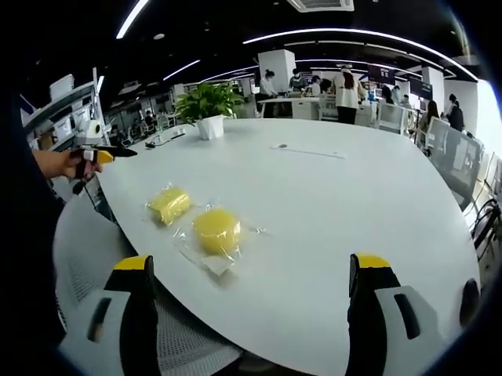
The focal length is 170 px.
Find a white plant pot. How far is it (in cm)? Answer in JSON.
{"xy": [212, 125], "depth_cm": 83.6}
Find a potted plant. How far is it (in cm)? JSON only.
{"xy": [205, 106], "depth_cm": 69.0}
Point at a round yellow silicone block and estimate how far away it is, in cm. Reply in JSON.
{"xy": [216, 227], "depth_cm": 25.6}
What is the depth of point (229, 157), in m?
0.613
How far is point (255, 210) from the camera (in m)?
0.342
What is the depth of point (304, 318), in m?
0.147
